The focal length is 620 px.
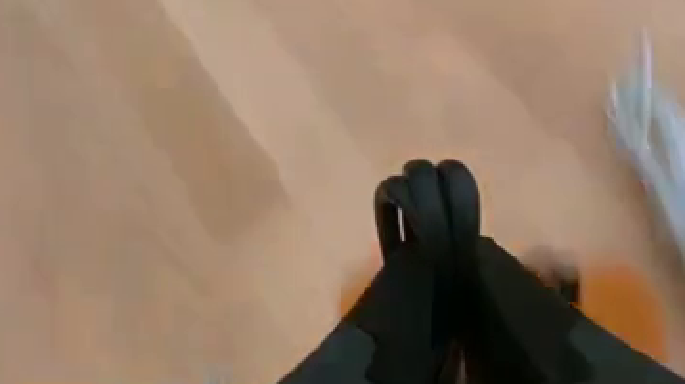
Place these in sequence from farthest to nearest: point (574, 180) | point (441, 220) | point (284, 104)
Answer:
point (284, 104) > point (574, 180) > point (441, 220)

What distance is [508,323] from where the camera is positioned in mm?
71

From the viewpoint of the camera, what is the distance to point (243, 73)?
1.237 ft

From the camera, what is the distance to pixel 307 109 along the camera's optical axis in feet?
1.19

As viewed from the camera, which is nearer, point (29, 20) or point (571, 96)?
point (571, 96)

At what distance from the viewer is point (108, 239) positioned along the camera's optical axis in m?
0.34

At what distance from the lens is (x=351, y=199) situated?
13.17 inches

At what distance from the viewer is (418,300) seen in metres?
0.08

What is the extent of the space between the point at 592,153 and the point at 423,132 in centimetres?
9.3

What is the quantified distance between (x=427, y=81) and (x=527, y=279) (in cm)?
28.9

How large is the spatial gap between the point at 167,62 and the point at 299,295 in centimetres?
17.5

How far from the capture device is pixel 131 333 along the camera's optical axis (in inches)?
12.49

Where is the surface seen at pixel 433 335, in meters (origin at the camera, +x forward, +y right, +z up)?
(0.073, 0.011, -0.017)

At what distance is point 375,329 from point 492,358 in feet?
0.05

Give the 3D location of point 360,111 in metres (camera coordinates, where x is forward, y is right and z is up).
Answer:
(0.357, 0.011, 0.047)

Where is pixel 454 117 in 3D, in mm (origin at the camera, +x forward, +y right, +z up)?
(349, 64, 43)

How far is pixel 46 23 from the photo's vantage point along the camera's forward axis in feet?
1.35

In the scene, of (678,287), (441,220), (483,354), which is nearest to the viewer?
(483,354)

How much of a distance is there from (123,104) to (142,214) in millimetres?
77

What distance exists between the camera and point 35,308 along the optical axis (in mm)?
328

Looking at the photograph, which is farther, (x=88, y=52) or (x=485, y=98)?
(x=88, y=52)

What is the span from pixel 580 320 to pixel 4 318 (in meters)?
0.33

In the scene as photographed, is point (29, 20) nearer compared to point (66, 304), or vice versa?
point (66, 304)
